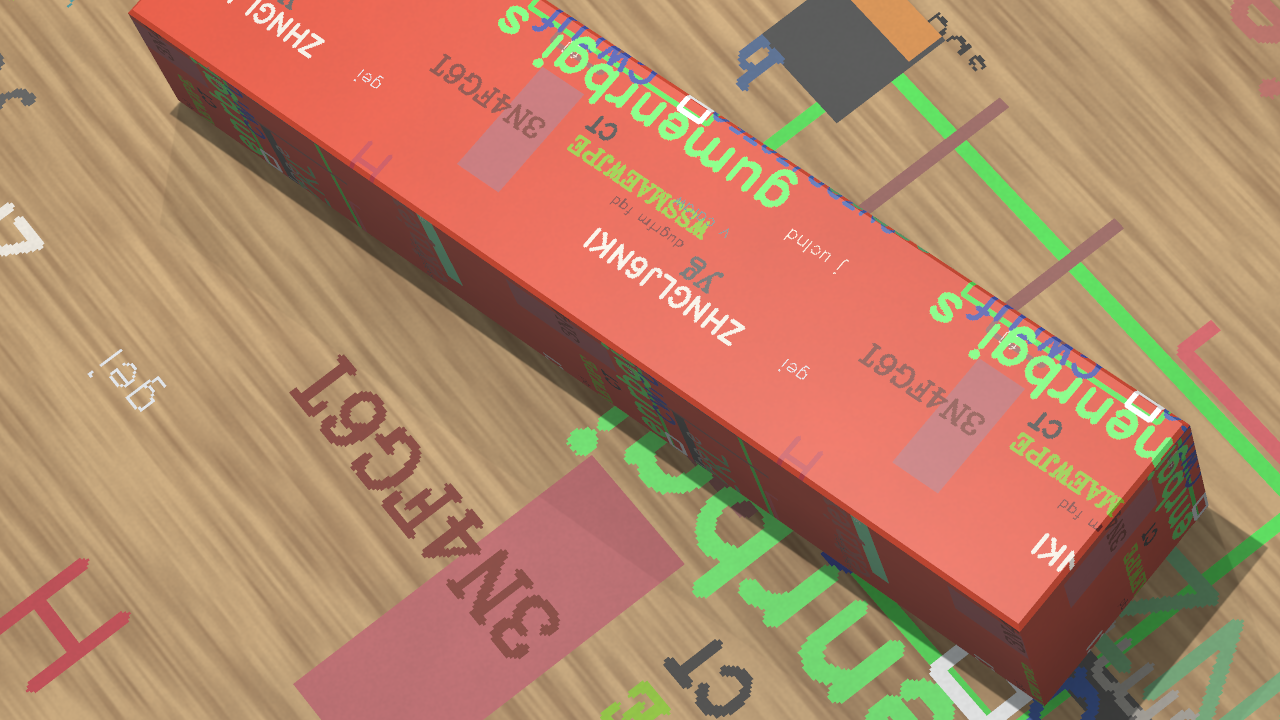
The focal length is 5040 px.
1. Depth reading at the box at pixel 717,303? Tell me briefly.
About 845 mm from the camera.
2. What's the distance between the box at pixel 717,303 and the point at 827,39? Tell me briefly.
About 78 mm, straight-line.
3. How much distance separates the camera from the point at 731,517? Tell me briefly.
The camera is 865 mm from the point at 731,517.
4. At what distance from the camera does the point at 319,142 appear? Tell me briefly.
It's about 874 mm away.
